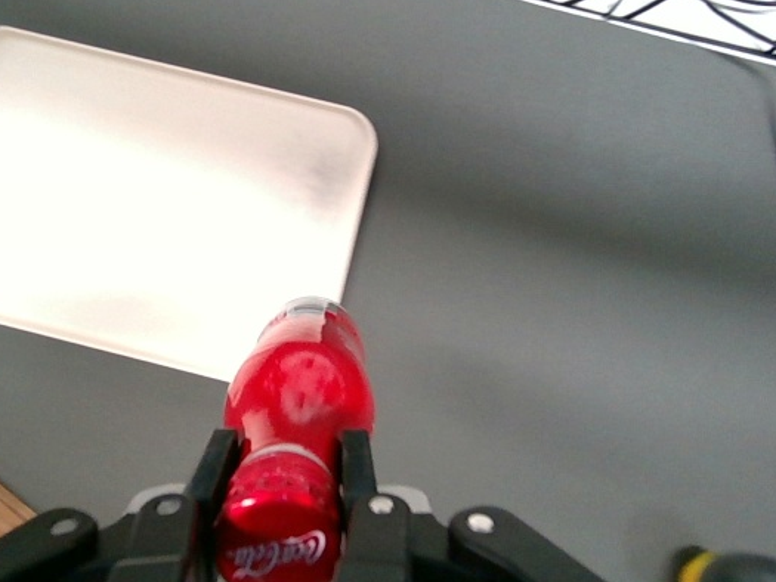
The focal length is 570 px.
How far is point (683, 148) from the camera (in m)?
0.51
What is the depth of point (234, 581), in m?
0.11
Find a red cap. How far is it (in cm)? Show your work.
Pixel: (278, 520)
Opposite edges: (218, 526), (339, 526)
Span in pixels = 339 - 218 = 121 px
Physical span ≈ 2.5 cm
Distance = focal length × physical span / span in pixels = 570 × 2.5 / 121 = 11.8 cm
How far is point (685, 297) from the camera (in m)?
0.52
